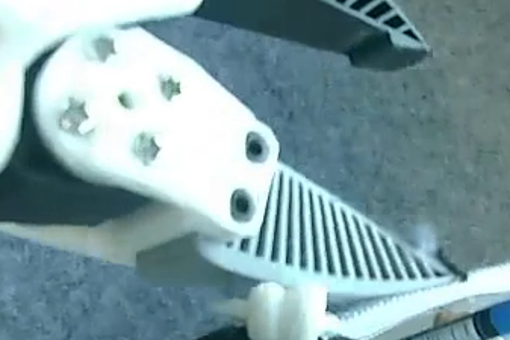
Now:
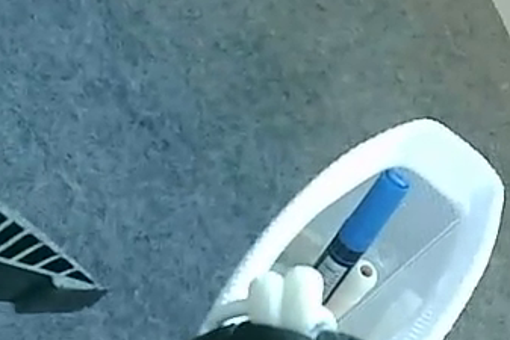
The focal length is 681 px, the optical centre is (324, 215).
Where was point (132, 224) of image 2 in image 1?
hidden
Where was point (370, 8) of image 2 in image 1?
[494, 17]
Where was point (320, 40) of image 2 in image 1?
[443, 40]
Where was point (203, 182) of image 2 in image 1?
[317, 154]
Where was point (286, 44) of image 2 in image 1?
hidden
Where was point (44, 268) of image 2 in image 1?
moved
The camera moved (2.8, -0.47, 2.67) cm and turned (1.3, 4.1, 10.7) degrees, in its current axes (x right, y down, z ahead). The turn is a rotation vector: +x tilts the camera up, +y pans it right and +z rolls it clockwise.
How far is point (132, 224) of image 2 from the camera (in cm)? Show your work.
Match in image 1: hidden, so can't triangulate
Depth by eye: about 34.3 cm
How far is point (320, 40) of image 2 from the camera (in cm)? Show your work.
Match in image 1: (443, 40)
Lens distortion: small
Corrected for the turn = (443, 40) rotated by (-1.3, -4.1, -10.7) degrees = (361, 43)
Parallax in x = 361 - 320 = 41 px
Pixels from centre = 361 - 324 = 37 px
Depth = (focal length * move right - pixels from centre * move ahead) / parallax = (681 * 2.8 - 37 * 2.67) / 41 = (1906.8 - 98.79) / 41 = 1808.01 / 41 = 44.1 cm
